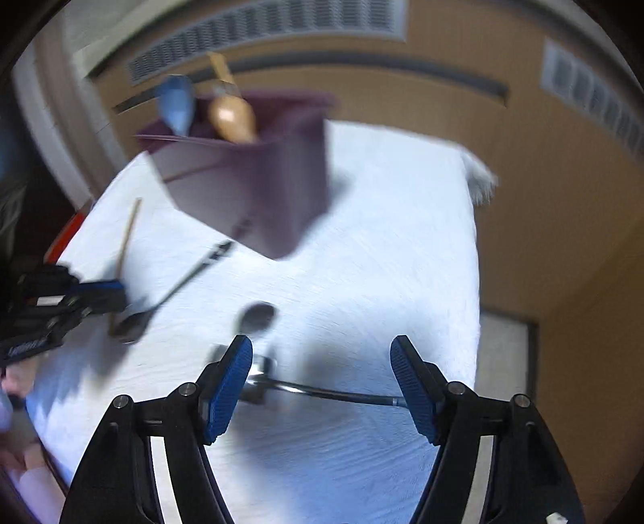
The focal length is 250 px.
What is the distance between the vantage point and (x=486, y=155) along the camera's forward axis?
0.929ft

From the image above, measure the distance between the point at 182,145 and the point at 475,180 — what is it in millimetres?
383

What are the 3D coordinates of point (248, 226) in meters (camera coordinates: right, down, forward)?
(-0.052, -0.034, 0.173)

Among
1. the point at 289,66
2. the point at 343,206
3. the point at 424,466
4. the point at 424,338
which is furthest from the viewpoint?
the point at 289,66

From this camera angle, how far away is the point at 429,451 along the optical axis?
0.112 meters

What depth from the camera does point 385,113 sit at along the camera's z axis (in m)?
0.300

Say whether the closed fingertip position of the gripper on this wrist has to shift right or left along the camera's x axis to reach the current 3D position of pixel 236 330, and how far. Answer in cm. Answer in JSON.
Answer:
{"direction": "left", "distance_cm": 6.0}

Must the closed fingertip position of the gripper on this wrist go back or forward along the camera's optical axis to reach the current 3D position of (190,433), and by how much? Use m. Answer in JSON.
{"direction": "back", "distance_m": 0.077}

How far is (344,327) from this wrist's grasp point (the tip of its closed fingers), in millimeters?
36

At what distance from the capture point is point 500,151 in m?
0.265

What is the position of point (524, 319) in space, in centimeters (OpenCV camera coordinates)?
(70.7, 15.6, 63.2)

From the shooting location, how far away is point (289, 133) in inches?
4.49

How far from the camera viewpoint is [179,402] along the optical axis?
6.4 centimetres

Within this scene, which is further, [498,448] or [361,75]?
[361,75]

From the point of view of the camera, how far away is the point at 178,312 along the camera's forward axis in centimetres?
17.5

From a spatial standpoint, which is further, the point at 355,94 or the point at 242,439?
the point at 355,94

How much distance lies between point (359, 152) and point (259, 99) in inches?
6.03

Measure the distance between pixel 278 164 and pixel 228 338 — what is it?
0.119 meters

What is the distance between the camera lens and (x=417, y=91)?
0.252 m

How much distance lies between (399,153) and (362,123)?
0.103 meters

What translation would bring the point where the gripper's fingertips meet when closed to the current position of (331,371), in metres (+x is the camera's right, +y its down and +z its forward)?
(0.006, 0.024, 0.018)

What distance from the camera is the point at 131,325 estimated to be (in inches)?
6.64

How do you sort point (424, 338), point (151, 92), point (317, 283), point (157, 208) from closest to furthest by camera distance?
1. point (424, 338)
2. point (317, 283)
3. point (157, 208)
4. point (151, 92)

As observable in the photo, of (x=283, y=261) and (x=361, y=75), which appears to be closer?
(x=283, y=261)

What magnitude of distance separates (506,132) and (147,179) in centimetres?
54.1

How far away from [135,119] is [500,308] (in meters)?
1.121

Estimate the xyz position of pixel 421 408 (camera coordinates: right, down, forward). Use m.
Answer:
(0.035, 0.047, 0.073)
